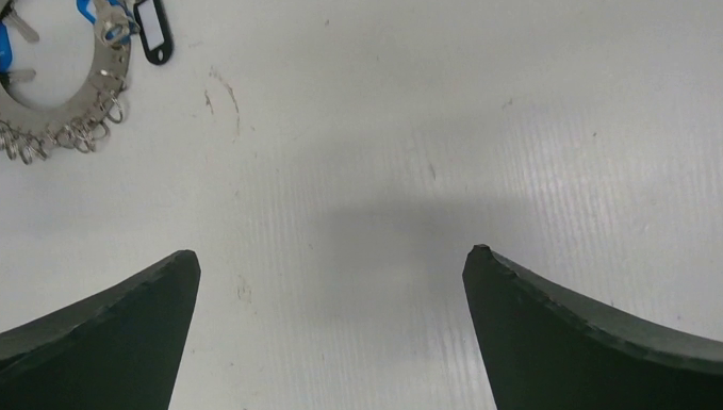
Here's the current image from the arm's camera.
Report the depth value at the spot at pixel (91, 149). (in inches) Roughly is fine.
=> Approximately 12 in.
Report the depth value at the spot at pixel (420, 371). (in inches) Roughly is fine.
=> Approximately 10 in.
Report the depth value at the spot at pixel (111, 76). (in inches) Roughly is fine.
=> Approximately 12 in.
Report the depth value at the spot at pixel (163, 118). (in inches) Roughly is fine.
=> Approximately 11 in.
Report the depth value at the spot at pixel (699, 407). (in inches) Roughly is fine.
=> Approximately 2 in.
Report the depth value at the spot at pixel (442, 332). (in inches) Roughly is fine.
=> Approximately 10 in.
